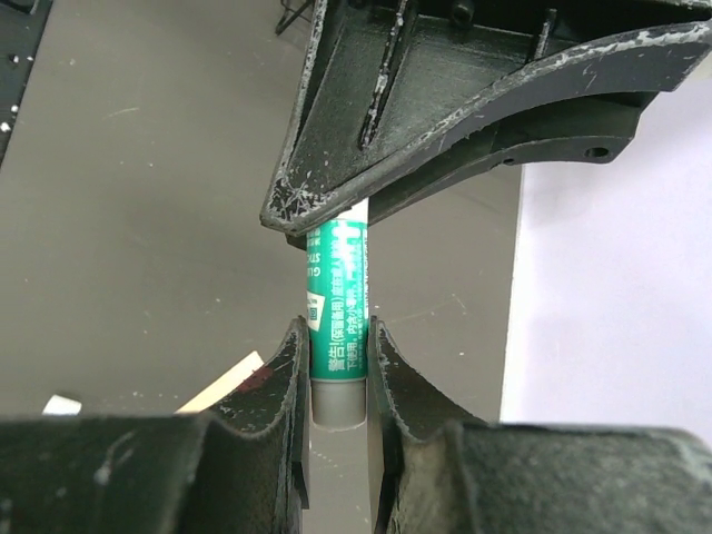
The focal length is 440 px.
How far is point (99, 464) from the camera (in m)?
0.03
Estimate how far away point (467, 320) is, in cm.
68.6
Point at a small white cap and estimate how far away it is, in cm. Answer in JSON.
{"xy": [337, 401], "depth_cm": 8.6}
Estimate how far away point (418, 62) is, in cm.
12.9
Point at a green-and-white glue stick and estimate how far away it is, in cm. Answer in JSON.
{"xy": [337, 255], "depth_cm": 12.9}
